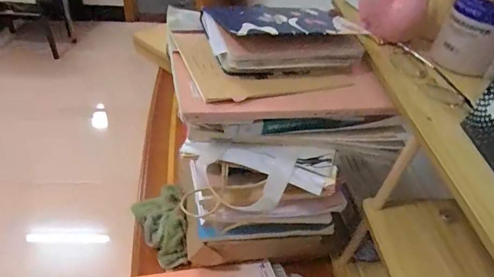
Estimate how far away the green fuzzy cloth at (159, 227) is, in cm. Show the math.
Endpoints: (152, 197), (185, 266)
Physical span ≈ 13.1 cm
Apparent span = sqrt((185 - 152)^2 + (266 - 197)^2) = 76 px
Focal length ≈ 350 px
Distance = focal length * physical span / apparent span = 350 * 13.1 / 76 = 60.3 cm
